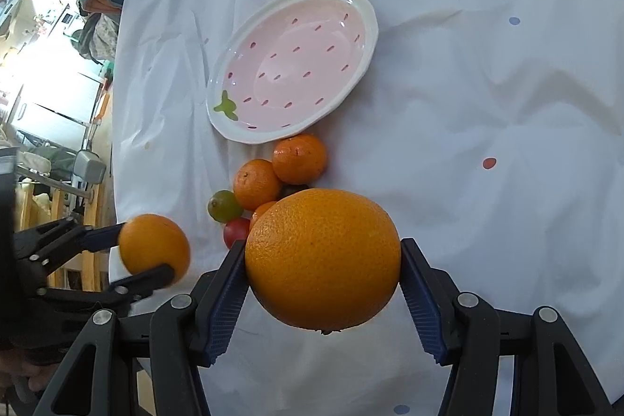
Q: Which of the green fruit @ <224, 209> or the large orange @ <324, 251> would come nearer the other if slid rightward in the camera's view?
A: the green fruit
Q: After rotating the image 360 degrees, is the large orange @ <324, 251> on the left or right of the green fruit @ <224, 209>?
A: right
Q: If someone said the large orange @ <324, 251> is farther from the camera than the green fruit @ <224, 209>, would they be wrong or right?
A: wrong
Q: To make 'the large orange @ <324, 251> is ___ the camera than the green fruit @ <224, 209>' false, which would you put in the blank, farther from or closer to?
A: farther from
